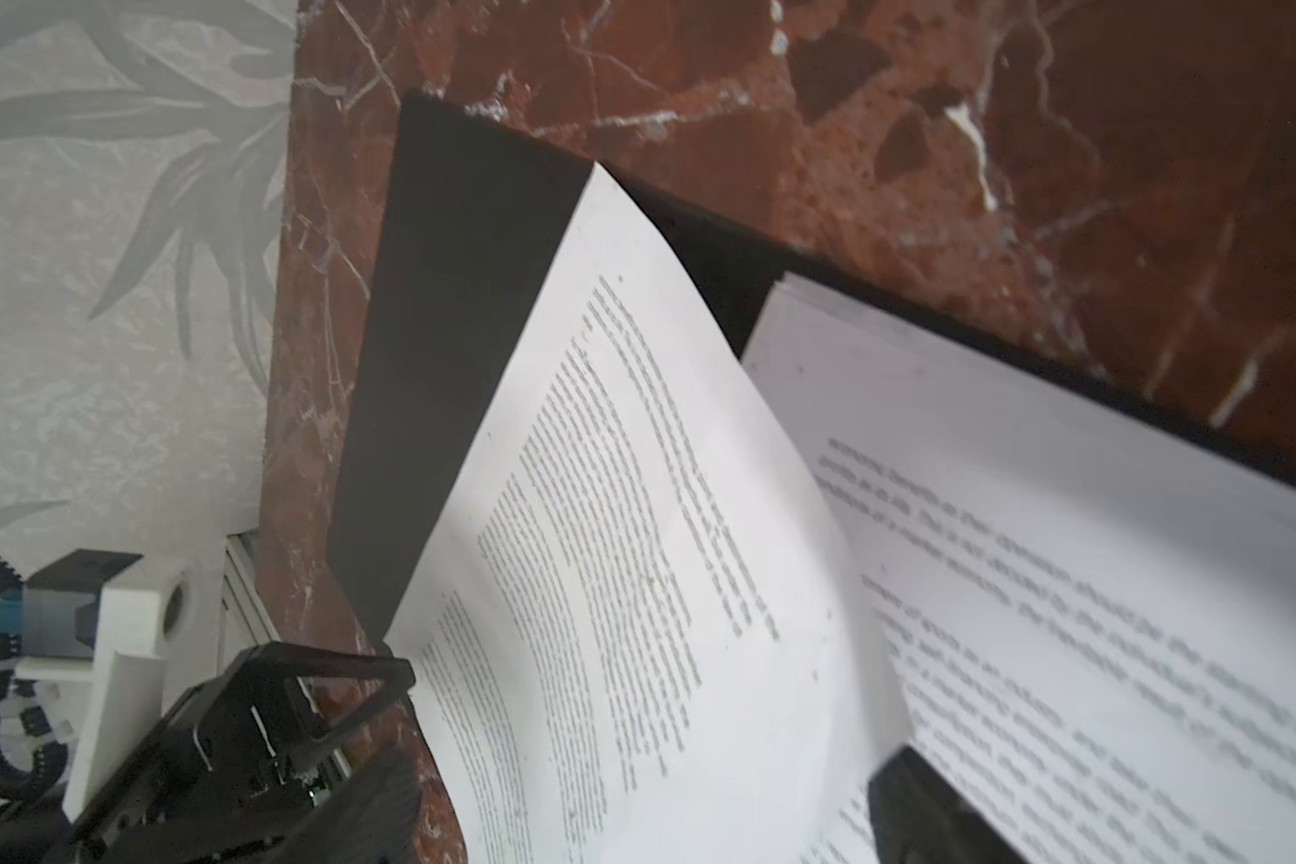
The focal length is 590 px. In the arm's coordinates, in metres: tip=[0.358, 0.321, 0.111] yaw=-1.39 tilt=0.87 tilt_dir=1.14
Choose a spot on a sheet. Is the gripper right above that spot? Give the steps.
Sheet: at (661, 709)
Spot straight below the gripper: (865, 624)
Offset right in the image ≈ -0.071 m
Offset up in the image ≈ -0.042 m
Image right, in the arm's axes = (cos(yaw), sin(yaw)) = (cos(-1.39), sin(-1.39)) = (0.180, -0.984)
Image up, in the arm's axes = (-sin(yaw), cos(yaw)) = (0.984, 0.180)
Move = offset right × image right + offset up × image up = -0.071 × (0.180, -0.984) + (-0.042) × (0.984, 0.180) = (-0.054, 0.062) m
New position = tip + move = (0.358, 0.321) + (-0.054, 0.062) = (0.304, 0.383) m
Length of the move = √((-0.054)² + 0.062²) = 0.082 m
Lined up (within 0.02 m)? 0.082 ≥ 0.02, so no
